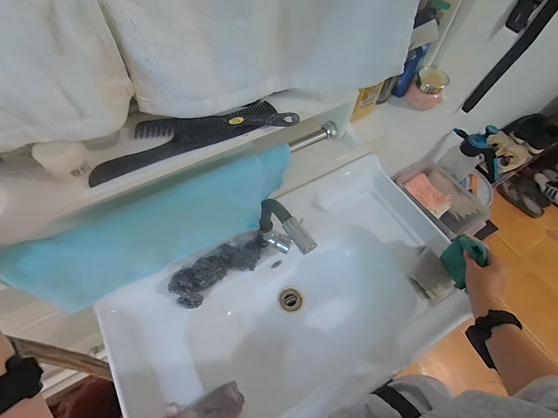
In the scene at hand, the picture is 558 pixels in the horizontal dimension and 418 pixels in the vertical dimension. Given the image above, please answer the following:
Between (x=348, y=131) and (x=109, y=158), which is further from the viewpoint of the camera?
(x=348, y=131)

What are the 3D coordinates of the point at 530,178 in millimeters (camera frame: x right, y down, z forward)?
(1374, -168, 1483)

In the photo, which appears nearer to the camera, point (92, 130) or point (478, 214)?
point (92, 130)

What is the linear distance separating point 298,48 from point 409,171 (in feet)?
2.946

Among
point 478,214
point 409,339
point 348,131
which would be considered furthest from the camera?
point 478,214

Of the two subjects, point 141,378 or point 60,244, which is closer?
point 60,244

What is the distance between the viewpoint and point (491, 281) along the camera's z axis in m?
0.518

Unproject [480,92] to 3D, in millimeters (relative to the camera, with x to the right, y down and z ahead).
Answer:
(631, -365, 846)

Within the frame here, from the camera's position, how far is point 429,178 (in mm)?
1084

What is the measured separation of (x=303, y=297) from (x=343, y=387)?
0.836 feet

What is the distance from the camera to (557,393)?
26.9 cm

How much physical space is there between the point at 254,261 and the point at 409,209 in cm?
43.6

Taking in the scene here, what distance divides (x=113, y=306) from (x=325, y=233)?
53.5cm

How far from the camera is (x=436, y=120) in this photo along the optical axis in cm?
101.9

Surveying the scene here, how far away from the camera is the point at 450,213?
109.3 cm

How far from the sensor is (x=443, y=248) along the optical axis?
683mm

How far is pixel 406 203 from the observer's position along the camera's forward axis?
735 mm

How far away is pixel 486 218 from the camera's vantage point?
104.7 centimetres

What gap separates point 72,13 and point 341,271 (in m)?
0.705

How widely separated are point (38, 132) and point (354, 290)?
695 mm

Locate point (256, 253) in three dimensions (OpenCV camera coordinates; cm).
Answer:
(-5.6, 10.9, 66.4)

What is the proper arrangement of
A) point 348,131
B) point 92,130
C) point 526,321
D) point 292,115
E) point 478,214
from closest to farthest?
point 92,130 < point 292,115 < point 348,131 < point 478,214 < point 526,321

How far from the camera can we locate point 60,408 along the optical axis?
949 mm
